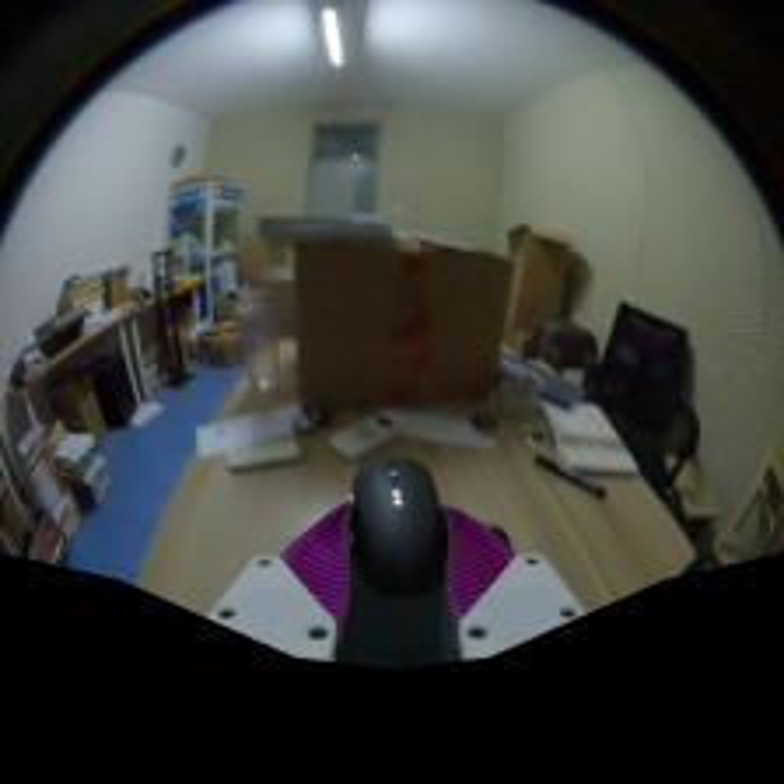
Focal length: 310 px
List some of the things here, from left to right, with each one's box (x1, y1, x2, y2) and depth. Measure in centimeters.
wooden desk: [140, 378, 693, 616], 32.0 cm
white paper sheet: [196, 402, 301, 458], 47.2 cm
cardboard box: [200, 322, 245, 368], 232.0 cm
cardboard box: [214, 298, 242, 322], 279.8 cm
clear plastic bottle: [238, 290, 280, 392], 55.2 cm
cardboard box: [238, 234, 294, 287], 275.6 cm
cardboard box: [294, 238, 511, 410], 52.3 cm
white paper sheet: [385, 410, 497, 448], 55.5 cm
cardboard box: [504, 224, 570, 340], 187.4 cm
white notebook: [542, 402, 637, 472], 50.6 cm

